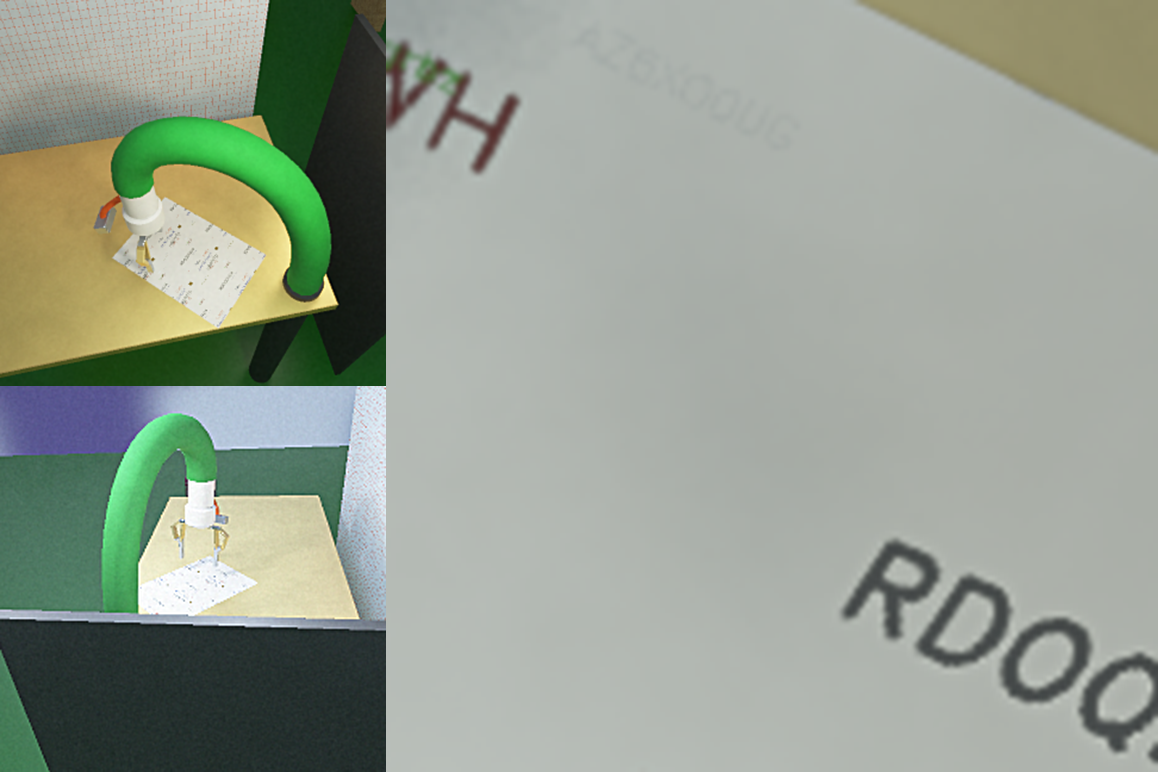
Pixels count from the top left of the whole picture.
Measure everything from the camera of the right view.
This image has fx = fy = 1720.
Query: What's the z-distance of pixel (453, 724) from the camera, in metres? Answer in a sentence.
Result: From the lens, pixel (453, 724) is about 0.132 metres away.
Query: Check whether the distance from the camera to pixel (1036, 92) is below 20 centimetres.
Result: Yes.
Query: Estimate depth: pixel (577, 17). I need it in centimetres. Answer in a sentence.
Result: Pixel (577, 17) appears at a camera distance of 11.3 centimetres.
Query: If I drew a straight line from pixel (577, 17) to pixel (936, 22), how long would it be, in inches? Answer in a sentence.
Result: Going straight from pixel (577, 17) to pixel (936, 22) covers 0.9 inches.
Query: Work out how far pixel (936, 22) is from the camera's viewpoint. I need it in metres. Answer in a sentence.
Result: Looking through the camera, pixel (936, 22) is about 0.116 metres away.
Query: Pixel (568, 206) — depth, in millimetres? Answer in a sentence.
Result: In this image, the depth of pixel (568, 206) is roughly 117 millimetres.
